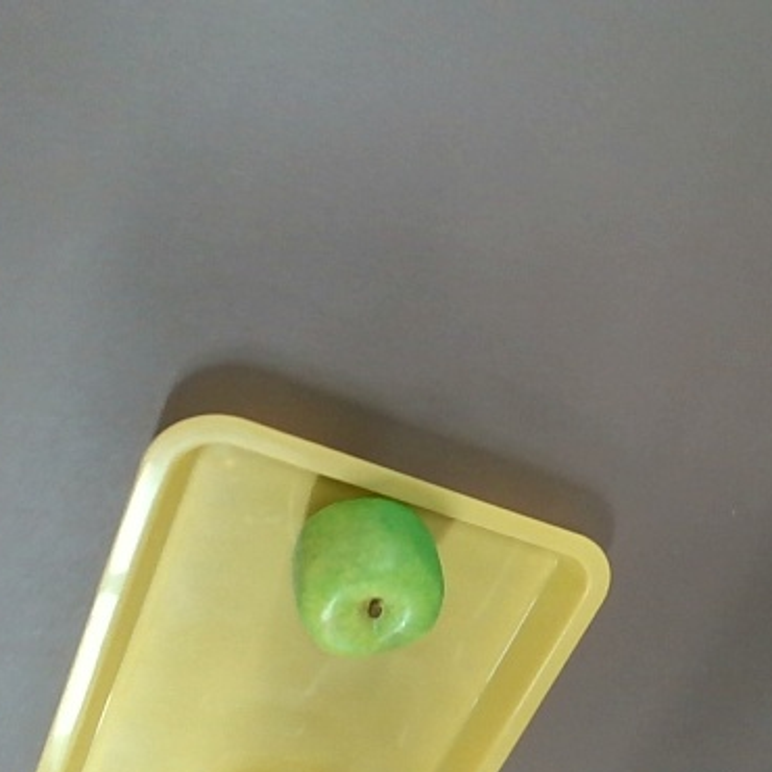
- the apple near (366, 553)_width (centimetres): 7.3
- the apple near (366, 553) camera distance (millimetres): 392
